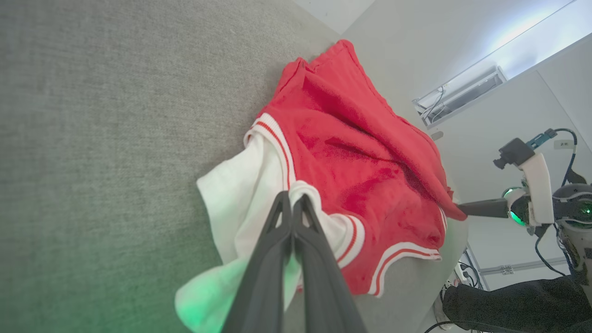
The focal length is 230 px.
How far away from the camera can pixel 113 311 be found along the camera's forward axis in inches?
3.54

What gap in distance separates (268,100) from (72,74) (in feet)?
0.401

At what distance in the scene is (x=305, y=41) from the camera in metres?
0.282

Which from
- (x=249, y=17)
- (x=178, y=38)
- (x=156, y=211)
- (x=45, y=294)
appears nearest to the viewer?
(x=45, y=294)

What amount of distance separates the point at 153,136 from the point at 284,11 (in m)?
0.244

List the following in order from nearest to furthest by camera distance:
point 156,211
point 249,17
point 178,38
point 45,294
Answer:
point 45,294 → point 156,211 → point 178,38 → point 249,17

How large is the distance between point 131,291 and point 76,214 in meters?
0.040

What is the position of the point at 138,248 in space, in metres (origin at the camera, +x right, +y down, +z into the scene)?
(-0.071, 0.040, 0.102)

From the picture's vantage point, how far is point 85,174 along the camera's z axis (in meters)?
0.099

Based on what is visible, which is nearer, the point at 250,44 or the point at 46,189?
the point at 46,189

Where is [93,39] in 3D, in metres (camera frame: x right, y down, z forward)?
(-0.115, -0.069, 0.124)

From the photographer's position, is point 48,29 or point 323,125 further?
point 323,125

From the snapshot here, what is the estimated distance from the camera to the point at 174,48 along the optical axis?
15.5cm

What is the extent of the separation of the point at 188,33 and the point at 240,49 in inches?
1.69

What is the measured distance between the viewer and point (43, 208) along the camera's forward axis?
86 mm

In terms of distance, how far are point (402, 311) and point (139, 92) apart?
0.935ft

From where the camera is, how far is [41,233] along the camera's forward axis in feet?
0.274

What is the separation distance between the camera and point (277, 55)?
0.749 ft

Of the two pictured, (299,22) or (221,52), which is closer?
(221,52)

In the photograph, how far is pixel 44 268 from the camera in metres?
0.081

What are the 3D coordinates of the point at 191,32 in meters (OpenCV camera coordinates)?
(-0.079, -0.099, 0.172)

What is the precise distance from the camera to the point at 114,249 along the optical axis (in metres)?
0.097

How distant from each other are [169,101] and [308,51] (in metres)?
0.191
